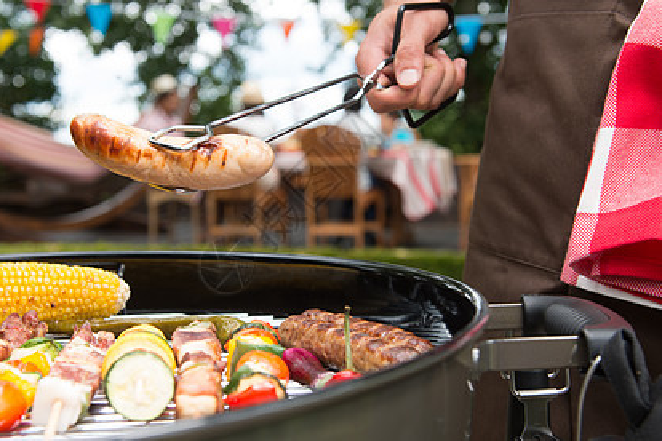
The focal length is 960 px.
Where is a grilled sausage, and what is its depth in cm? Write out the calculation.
Location: (170, 163)
Opposite edges: (72, 138), (267, 170)
Span in the image = √((267 − 72)² + (170 − 138)²) = 198 px
True span ≈ 12.9 cm
Distance from the camera = focal length × true span ÷ span in the image = 960 × 12.9 ÷ 198 = 62.5 cm
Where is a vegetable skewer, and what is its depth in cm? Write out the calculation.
Location: (71, 381)
Opposite edges: (47, 432), (99, 331)
Span in the image = √((99 − 47)² + (432 − 331)²) = 114 px
True span ≈ 6.8 cm
Distance from the camera = focal length × true span ÷ span in the image = 960 × 6.8 ÷ 114 = 57.3 cm
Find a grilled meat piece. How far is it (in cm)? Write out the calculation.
Location: (362, 341)
Opposite edges: (279, 329), (429, 349)
Span in the image = √((429 − 279)² + (349 − 329)²) = 151 px
True span ≈ 10.6 cm
Distance from the camera = focal length × true span ÷ span in the image = 960 × 10.6 ÷ 151 = 67.4 cm
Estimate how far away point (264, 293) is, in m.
0.813
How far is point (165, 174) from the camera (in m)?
0.630
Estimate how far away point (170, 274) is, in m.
0.826
